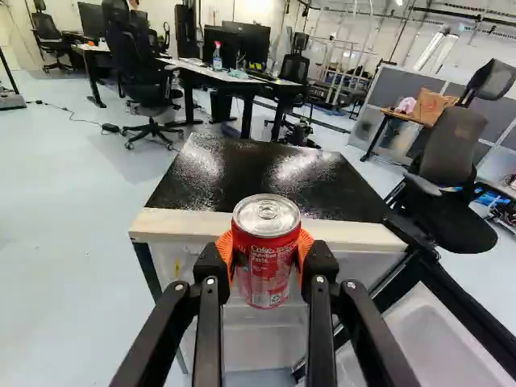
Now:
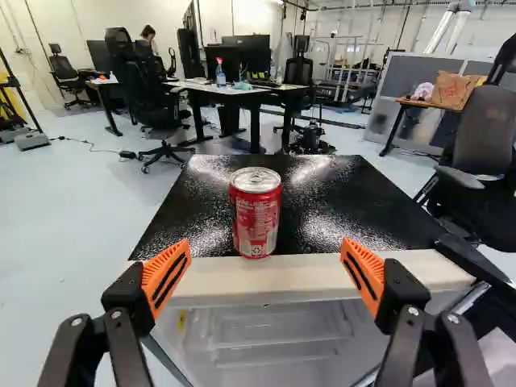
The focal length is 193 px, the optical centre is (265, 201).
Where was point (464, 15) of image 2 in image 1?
[452, 39]
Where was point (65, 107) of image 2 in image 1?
[44, 70]
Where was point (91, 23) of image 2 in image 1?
out of view
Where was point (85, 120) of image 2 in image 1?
[66, 86]
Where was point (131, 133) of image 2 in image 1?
[115, 106]
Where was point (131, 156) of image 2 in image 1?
[114, 129]
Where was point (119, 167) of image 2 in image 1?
[101, 140]
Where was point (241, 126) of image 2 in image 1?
[232, 115]
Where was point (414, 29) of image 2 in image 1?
[408, 44]
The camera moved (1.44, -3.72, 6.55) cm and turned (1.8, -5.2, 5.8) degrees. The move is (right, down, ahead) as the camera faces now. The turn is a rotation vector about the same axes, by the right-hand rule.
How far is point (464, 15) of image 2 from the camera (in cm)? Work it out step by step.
In image 1: (452, 39)
Lens distortion: too large to triangulate
Estimated depth: about 222.0 cm
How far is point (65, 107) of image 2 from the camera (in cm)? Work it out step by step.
In image 1: (44, 70)
Lens distortion: too large to triangulate
Estimated depth: about 453.4 cm
